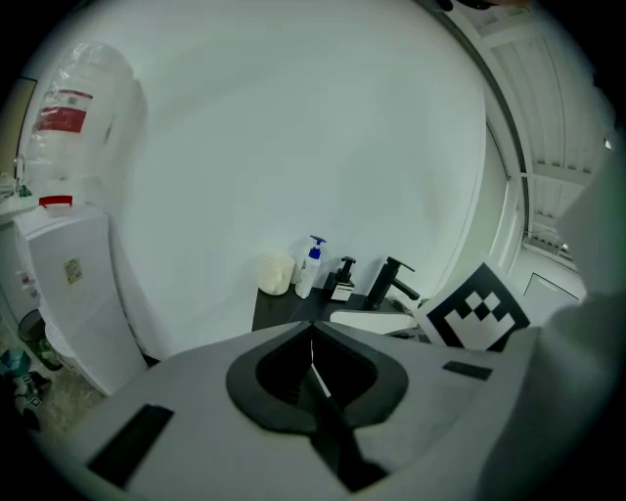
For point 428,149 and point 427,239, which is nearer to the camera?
point 428,149

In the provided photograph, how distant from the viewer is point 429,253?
0.570m

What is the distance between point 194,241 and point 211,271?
3.97 inches

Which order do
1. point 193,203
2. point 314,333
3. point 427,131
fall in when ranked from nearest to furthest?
1. point 314,333
2. point 193,203
3. point 427,131

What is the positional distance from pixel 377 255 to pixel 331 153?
0.365m

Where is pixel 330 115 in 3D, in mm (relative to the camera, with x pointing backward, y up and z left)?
(-321, 367, -47)

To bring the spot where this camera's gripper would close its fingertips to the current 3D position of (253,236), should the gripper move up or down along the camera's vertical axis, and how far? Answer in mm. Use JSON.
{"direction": "up", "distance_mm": 89}

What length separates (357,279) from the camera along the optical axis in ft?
1.686

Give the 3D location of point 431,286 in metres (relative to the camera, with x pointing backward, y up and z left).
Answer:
(-0.655, -0.197, -0.637)

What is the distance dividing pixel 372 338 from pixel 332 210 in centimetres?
37.4

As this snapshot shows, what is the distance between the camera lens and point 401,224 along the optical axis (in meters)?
0.482

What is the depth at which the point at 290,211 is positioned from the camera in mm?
386

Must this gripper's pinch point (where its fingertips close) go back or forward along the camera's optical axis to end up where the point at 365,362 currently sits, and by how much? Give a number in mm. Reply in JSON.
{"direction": "back", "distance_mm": 53}

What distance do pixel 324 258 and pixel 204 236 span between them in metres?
0.352

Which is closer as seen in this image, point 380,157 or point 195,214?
point 195,214

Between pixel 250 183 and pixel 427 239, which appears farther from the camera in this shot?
pixel 427 239

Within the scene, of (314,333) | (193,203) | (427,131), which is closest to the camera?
(314,333)

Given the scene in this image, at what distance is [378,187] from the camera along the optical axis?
1.371ft

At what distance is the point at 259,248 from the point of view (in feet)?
1.304

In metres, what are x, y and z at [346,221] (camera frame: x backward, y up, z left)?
(-0.433, 0.084, -0.101)

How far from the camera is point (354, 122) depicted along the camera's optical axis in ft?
1.112

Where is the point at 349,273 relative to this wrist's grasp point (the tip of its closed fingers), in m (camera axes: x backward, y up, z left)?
(-0.337, -0.021, -0.106)

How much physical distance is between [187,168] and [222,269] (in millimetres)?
294

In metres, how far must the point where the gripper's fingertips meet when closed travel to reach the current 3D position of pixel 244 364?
0.070

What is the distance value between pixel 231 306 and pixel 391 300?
0.614 m

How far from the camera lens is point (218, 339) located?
1.506 feet

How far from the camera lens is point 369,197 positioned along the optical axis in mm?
423
